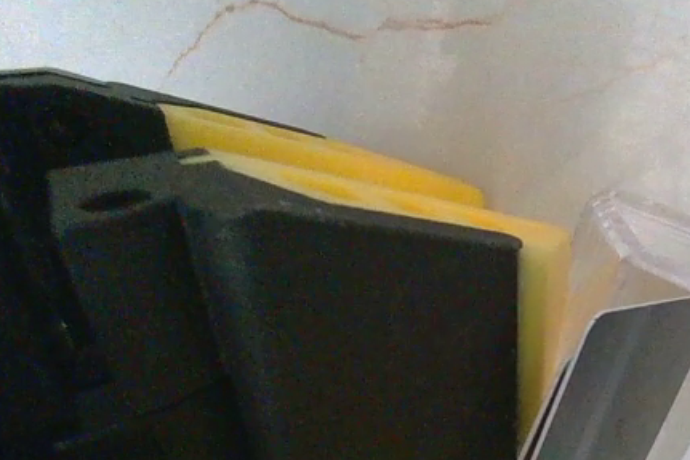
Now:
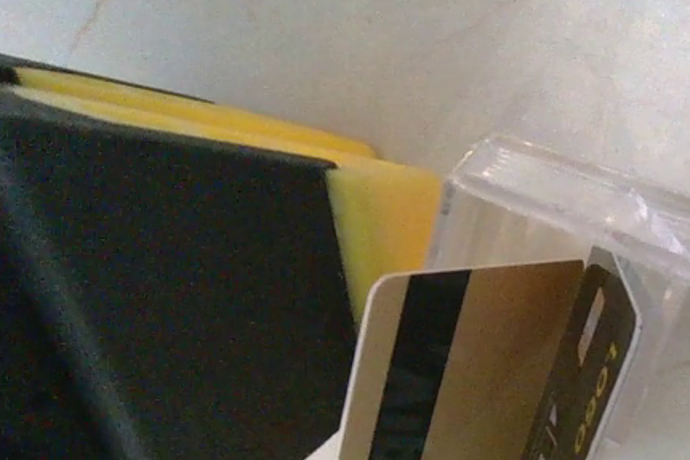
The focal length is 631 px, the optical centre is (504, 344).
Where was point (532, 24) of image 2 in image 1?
[660, 91]
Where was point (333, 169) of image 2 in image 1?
[522, 247]
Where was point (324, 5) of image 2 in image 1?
[442, 53]
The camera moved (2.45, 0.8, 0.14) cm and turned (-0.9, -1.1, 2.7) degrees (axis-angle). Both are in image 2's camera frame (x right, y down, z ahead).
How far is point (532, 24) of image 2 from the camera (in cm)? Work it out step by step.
Match in image 1: (660, 91)
Lens distortion: small
Without the rotation = (660, 91) rotated by (0.9, 1.1, -2.7) degrees = (661, 71)
Shift in x = 661 − 532 = 129 px
Pixels from centre = 661 − 504 = 157 px
Depth = (focal length × move right − pixels from centre × move ahead) / shift = (631 × 2.45 − 157 × 0.14) / 129 = (1545.95 − 21.98) / 129 = 1523.97 / 129 = 11.8 cm
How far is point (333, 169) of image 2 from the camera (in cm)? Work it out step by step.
Match in image 1: (522, 247)
Lens distortion: small
Without the rotation = (522, 247) rotated by (0.9, 1.1, -2.7) degrees = (529, 236)
Shift in x = 529 − 333 = 196 px
Pixels from centre = 529 − 504 = 25 px
Depth = (focal length × move right − pixels from centre × move ahead) / shift = (631 × 2.45 − 25 × 0.14) / 196 = (1545.95 − 3.5) / 196 = 1542.45 / 196 = 7.9 cm
